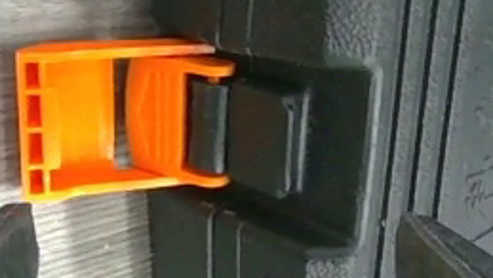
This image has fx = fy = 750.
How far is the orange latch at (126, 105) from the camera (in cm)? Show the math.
Physical size ≈ 3.7 cm
Edge pixels: (123, 41), (131, 190)
Apparent size = √((131 − 123)² + (190 − 41)²) = 149 px
Distance from the camera = focal length × physical size ÷ apparent size = 750 × 3.7 ÷ 149 = 18.6 cm
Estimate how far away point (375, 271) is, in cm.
18.5
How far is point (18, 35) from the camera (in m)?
0.171
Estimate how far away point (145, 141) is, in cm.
18.8
